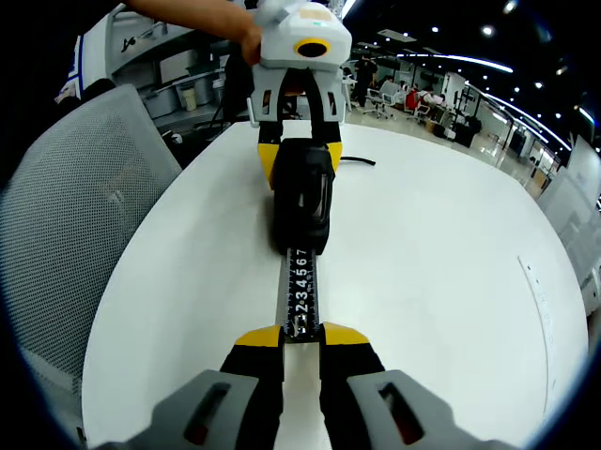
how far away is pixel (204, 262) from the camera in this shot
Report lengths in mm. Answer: 168 millimetres or so.
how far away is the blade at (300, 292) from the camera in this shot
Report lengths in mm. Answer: 139 millimetres or so.
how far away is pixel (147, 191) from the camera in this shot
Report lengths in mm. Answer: 232 millimetres or so.
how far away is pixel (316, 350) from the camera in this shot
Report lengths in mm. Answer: 122 millimetres or so.
